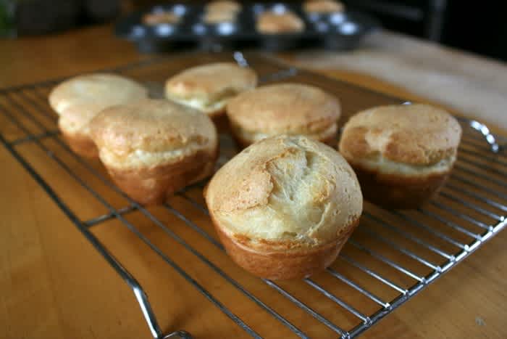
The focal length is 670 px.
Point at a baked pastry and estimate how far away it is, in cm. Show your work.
Location: (284, 207)
Endpoints: (213, 221), (359, 189)
Size in pixels = √((359 − 213)² + (221 − 189)²) = 149 px
True size ≈ 7.0 cm
Depth = focal length × true size / size in pixels = 670 × 7.0 / 149 = 31.5 cm
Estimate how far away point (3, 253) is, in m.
0.356
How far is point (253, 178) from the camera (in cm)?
31.3
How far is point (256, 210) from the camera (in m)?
0.308
